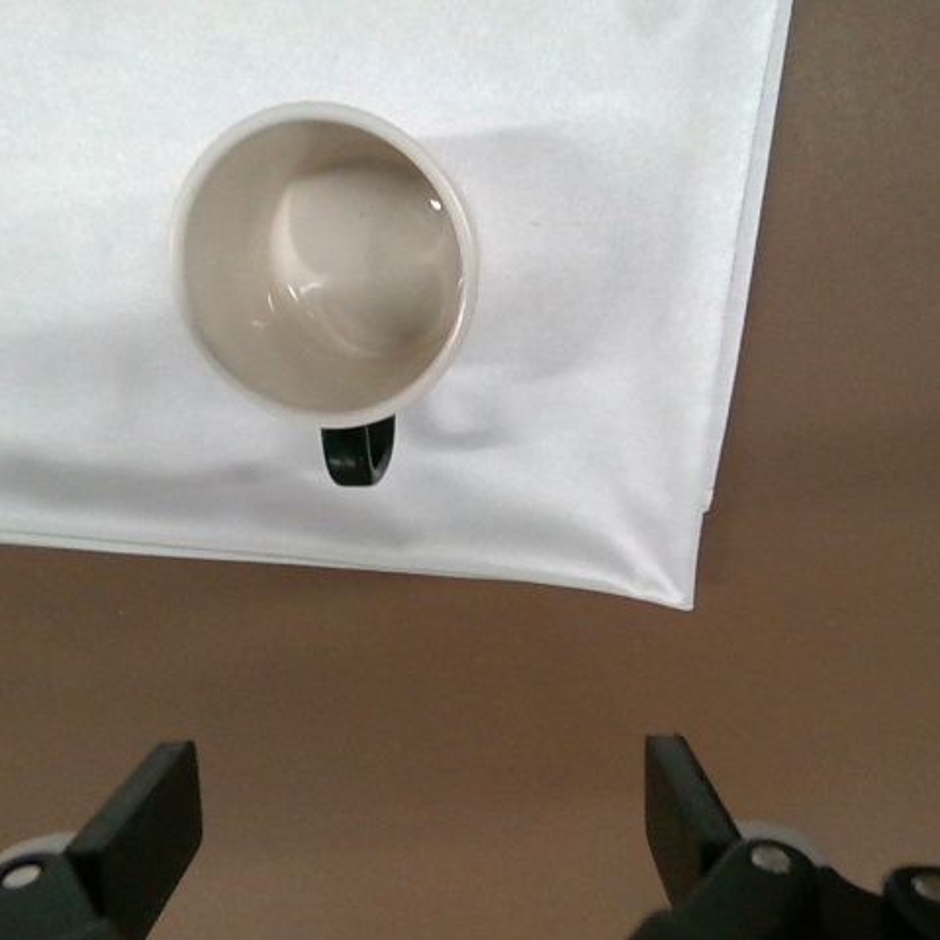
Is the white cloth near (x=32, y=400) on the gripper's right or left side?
left
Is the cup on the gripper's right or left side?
left
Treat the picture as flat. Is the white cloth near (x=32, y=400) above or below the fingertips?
above
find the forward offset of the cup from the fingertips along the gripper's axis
16.2 cm
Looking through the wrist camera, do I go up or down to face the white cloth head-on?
up
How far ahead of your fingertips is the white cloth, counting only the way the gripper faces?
18.4 cm
